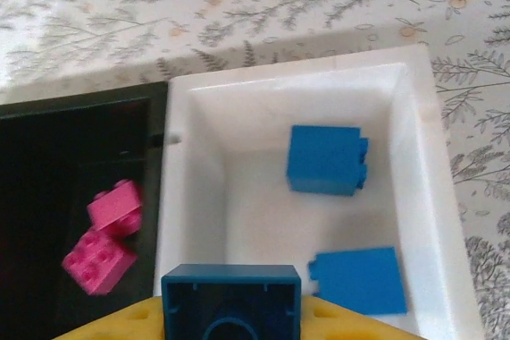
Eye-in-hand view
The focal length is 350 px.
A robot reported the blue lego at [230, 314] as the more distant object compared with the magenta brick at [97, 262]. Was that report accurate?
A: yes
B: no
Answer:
B: no
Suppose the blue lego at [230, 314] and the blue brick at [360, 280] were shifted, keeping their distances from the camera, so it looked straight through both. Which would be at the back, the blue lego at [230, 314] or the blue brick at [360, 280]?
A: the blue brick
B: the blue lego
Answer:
A: the blue brick
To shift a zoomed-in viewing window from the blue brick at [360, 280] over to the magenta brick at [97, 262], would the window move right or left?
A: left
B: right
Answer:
A: left
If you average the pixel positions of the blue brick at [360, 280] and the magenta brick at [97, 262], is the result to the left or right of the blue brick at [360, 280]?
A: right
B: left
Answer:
B: left
